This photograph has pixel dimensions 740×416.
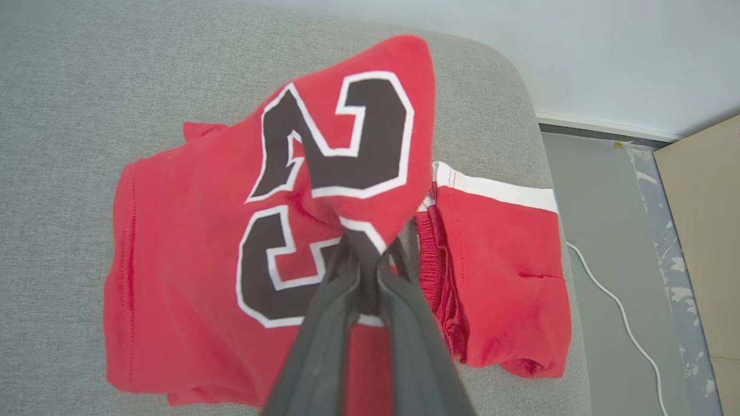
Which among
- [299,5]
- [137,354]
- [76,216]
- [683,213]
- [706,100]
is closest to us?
[137,354]

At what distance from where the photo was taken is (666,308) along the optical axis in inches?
29.03

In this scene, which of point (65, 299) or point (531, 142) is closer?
point (65, 299)

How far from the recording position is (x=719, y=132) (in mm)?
736

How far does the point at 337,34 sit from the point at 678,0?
1.832 ft

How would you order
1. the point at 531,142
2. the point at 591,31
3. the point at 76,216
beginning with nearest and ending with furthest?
the point at 76,216 < the point at 531,142 < the point at 591,31

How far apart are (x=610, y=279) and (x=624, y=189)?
28.8cm

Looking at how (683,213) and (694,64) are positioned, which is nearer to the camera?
(694,64)

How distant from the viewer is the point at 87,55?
25.2 cm

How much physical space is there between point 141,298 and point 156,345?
30mm

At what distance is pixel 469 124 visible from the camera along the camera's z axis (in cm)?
33.0

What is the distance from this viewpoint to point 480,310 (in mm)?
206

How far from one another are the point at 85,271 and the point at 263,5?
28.8cm

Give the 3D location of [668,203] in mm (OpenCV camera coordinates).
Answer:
(892, -14, 854)

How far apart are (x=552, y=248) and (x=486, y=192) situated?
8.8 cm

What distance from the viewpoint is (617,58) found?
57.2 centimetres

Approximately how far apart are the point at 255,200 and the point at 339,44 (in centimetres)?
25.6

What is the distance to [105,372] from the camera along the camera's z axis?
0.617 ft

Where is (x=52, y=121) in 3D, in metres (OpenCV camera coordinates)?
(-0.236, -0.065, 0.225)

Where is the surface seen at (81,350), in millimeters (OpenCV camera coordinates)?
(-186, 92, 187)

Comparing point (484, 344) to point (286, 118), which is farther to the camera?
point (484, 344)

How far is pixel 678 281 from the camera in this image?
775 mm

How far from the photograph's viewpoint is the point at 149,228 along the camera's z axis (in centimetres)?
19.2
